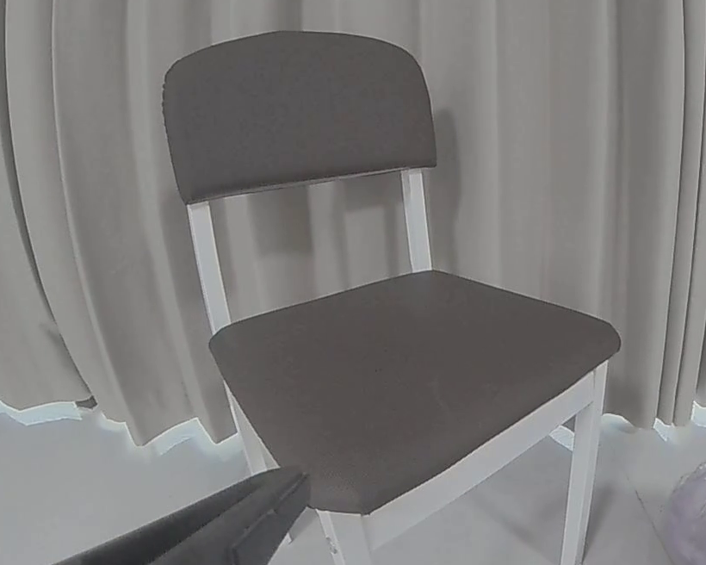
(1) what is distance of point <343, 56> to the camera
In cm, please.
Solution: ~60 centimetres
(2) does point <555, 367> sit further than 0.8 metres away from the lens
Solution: Nope
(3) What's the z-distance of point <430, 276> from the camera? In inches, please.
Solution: ~27 inches
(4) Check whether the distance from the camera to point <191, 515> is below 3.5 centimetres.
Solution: Nope
